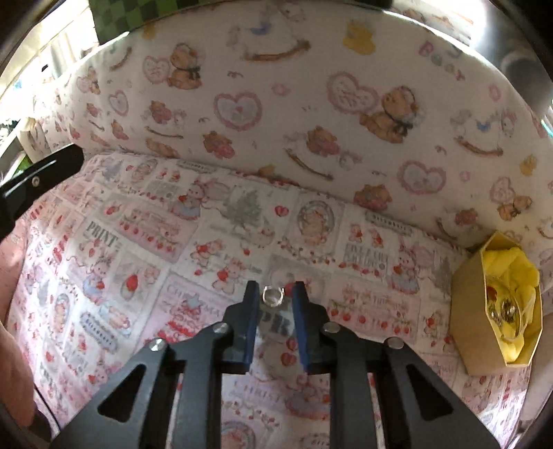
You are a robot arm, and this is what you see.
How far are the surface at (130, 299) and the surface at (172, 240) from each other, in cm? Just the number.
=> 5
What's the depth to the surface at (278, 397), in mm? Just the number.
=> 94
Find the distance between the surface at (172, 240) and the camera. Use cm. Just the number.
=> 14
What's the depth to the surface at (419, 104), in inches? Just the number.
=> 3
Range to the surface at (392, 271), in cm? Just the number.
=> 13
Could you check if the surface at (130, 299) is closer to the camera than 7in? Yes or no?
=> yes
